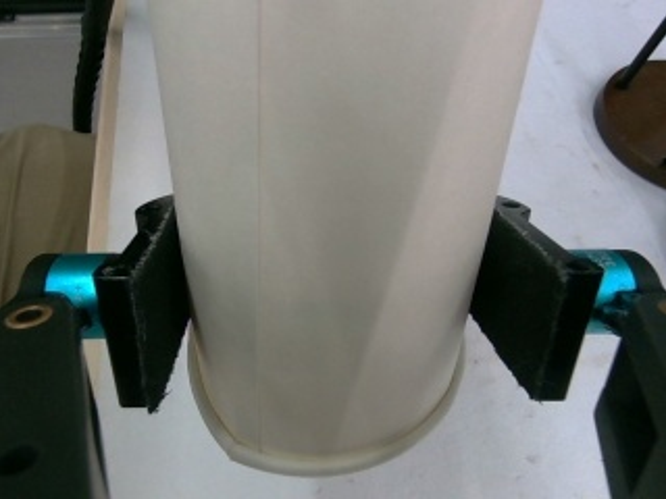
1. Checking: how far is point (x=302, y=292) from my camera right now? Reply in plain English.
Roughly 0.075 m.
2. I want to know how far point (x=556, y=429) is from the camera. Reply in plain English.
Depth: 0.214 m.
3. From where this photo was taken, how far away is point (x=302, y=165)? Reply in plain English.
Estimated at 0.065 m.
4. Point (x=200, y=229) — depth? Reply in plain English.
Point (x=200, y=229) sits about 0.077 m away.
5. In the actual world, point (x=623, y=381) is how far from point (x=302, y=292)? Reply in plain English.
My estimate is 0.053 m.
6. i need the depth for point (x=623, y=381)
Reply in plain English.
0.076 m or so.
